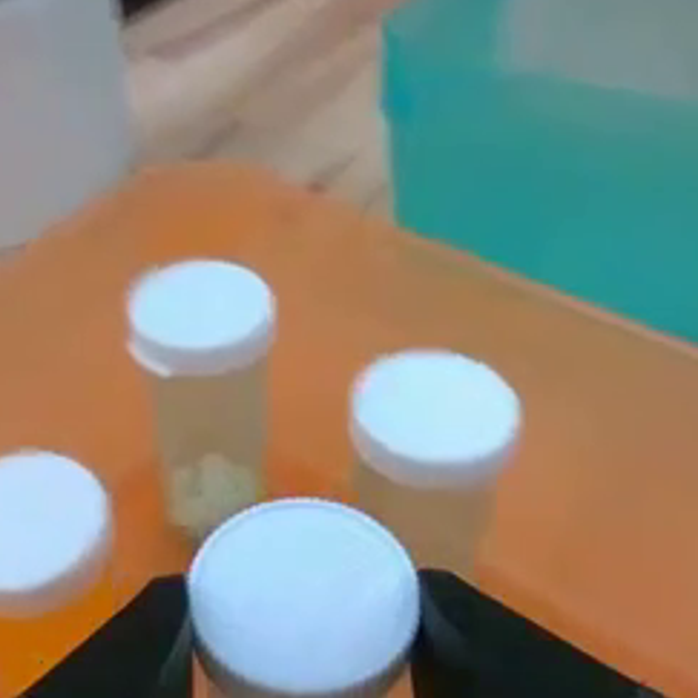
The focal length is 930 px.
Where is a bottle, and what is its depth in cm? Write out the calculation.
Position in the image: (438, 412)
Edge pixels: (352, 430), (496, 479)
Size in pixels = √((496 − 352)² + (479 − 430)²) = 152 px
Real size ≈ 2.3 cm
Depth = focal length × real size / size in pixels = 930 × 2.3 / 152 = 14.1 cm
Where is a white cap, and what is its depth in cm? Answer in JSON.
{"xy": [21, 527], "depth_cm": 13.6}
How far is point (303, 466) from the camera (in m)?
0.226
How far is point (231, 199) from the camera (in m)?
0.311
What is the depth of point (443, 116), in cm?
23.6
